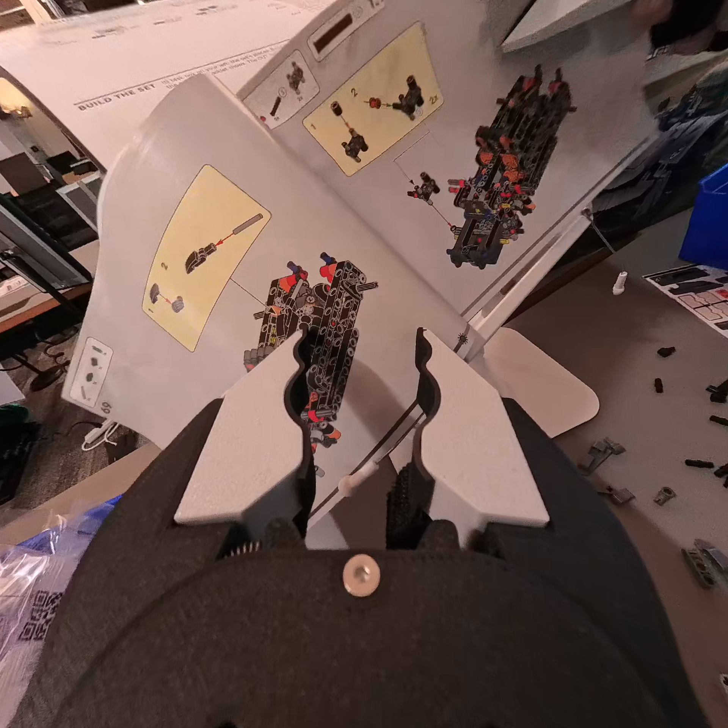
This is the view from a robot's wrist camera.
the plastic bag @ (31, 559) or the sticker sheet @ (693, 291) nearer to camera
The plastic bag is the nearer one.
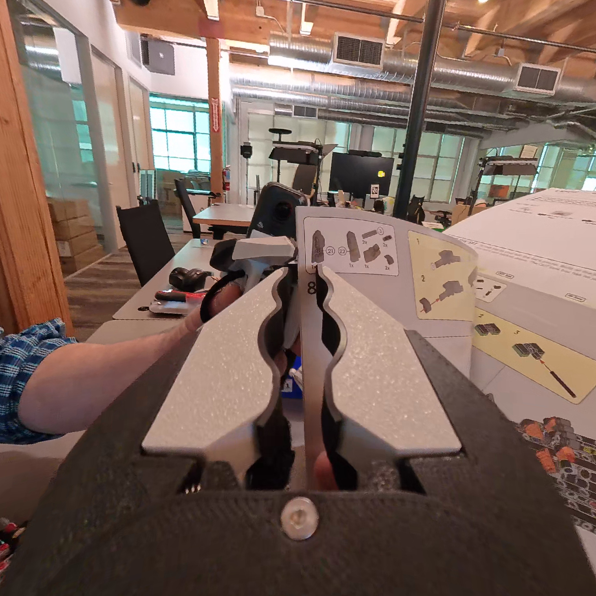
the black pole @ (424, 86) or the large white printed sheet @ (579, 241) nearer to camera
The large white printed sheet is the nearer one.
